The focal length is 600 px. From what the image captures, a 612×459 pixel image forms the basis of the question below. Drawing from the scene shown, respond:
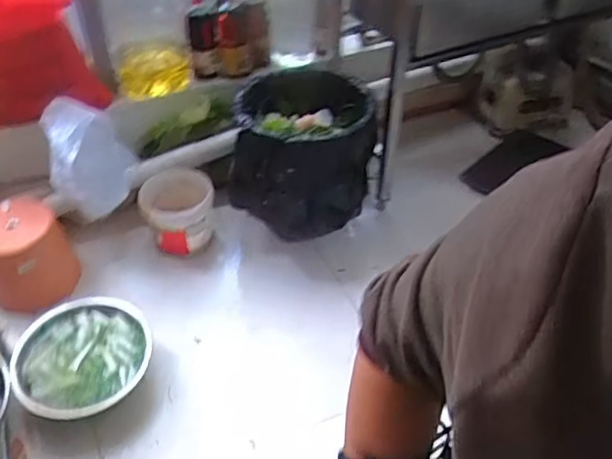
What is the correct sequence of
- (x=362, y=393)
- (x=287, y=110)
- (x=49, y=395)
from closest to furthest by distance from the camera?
(x=362, y=393), (x=49, y=395), (x=287, y=110)

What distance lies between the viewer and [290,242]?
1.885 meters

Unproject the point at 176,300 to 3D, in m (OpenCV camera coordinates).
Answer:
(-0.488, 0.269, 2.229)

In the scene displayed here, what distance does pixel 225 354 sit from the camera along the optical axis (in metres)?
1.730

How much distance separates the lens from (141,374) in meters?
1.592

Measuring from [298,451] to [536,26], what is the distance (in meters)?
1.457

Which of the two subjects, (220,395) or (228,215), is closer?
(220,395)

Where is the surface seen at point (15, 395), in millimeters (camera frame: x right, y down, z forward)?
(-717, 411, 1441)

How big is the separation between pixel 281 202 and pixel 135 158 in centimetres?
60.4

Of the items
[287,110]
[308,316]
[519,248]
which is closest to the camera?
[519,248]

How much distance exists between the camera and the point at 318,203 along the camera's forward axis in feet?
6.223

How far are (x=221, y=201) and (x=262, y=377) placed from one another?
660 mm

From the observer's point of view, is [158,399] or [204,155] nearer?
[158,399]

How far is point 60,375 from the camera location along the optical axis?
5.129 ft

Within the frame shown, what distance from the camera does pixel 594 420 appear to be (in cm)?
22.0

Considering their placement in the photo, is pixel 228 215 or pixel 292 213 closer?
pixel 292 213

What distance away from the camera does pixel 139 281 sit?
2.112 meters

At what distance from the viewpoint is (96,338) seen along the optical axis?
5.642 feet

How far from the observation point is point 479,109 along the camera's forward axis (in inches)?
97.16

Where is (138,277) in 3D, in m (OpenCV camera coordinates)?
(-0.597, 0.172, 2.104)

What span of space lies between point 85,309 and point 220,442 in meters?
0.561

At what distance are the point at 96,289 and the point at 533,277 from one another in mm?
1987

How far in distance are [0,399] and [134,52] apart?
1344 mm
